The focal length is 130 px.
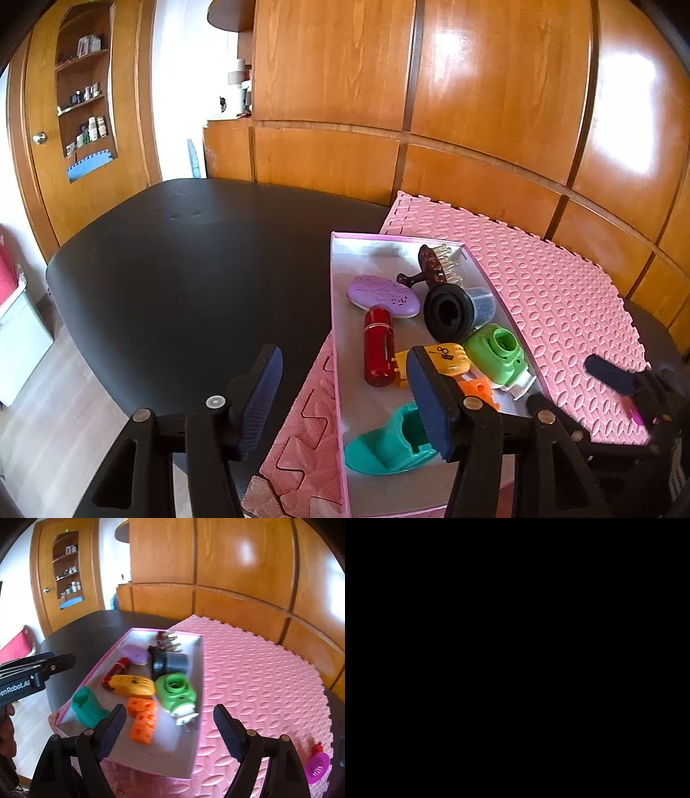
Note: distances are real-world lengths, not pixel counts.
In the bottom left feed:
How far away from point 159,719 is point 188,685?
6.4cm

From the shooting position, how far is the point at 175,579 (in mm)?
470

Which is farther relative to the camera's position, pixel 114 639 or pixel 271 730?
pixel 114 639

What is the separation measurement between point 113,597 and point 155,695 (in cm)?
100.3

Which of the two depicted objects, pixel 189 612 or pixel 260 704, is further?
pixel 189 612

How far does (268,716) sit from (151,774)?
0.682 ft

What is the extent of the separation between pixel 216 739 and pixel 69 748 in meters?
0.17

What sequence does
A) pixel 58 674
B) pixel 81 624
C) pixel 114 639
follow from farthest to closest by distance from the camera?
pixel 81 624
pixel 114 639
pixel 58 674

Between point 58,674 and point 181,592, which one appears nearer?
point 58,674

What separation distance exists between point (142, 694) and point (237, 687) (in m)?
0.17

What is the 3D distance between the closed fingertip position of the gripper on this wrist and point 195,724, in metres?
0.05

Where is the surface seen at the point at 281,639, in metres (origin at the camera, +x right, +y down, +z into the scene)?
(0.412, -0.107, 0.353)

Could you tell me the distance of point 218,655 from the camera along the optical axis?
0.990 feet

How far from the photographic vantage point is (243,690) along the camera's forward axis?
221 mm

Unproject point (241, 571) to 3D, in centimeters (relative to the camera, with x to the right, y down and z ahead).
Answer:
(24.4, -32.9, 31.2)

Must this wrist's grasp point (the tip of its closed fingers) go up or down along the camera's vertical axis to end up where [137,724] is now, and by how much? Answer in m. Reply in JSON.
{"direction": "down", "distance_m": 0.031}

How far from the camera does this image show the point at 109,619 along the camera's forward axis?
62.0cm

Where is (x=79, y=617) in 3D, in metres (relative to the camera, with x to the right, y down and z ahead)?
(-1.280, -0.734, 1.468)

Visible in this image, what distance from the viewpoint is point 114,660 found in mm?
270

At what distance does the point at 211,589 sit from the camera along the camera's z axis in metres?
0.42

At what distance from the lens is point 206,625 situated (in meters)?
0.43

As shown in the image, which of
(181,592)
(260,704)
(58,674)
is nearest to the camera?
(260,704)

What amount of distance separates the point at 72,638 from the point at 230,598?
0.68 m

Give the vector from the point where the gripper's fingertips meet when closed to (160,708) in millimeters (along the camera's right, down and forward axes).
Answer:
(-15, 23, 61)

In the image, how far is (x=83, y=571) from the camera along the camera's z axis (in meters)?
1.15

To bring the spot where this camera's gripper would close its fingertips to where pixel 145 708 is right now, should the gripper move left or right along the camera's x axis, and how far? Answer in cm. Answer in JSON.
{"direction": "left", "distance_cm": 3.2}

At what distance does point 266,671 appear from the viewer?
261 millimetres
